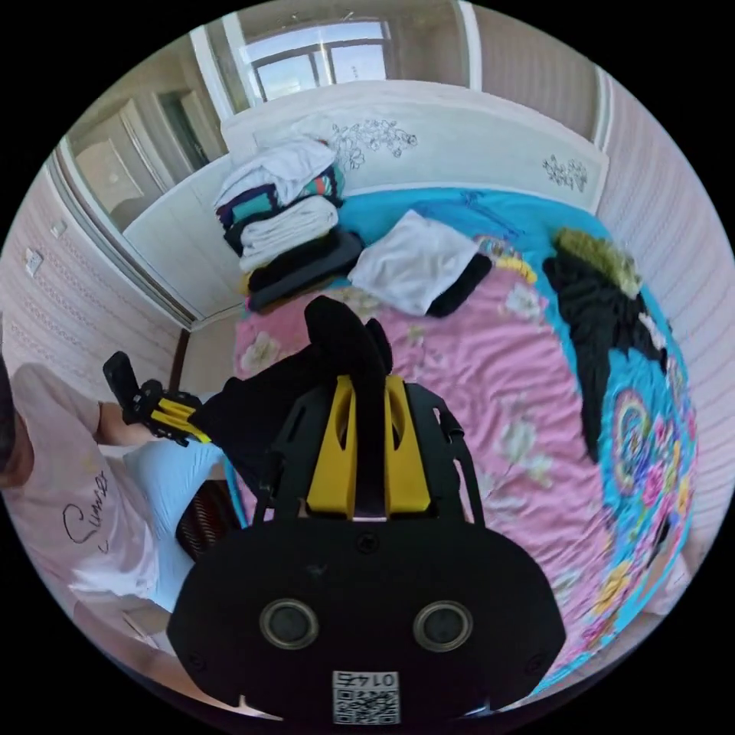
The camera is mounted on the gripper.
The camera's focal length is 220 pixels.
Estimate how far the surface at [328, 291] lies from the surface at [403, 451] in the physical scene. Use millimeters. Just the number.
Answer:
443
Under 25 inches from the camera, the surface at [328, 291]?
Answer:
Yes.
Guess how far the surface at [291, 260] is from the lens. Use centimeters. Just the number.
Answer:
38.7
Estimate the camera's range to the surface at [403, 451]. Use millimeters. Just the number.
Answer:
75
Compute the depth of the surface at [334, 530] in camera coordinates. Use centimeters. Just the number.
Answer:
4.6
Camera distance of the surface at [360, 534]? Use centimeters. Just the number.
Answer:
4.6
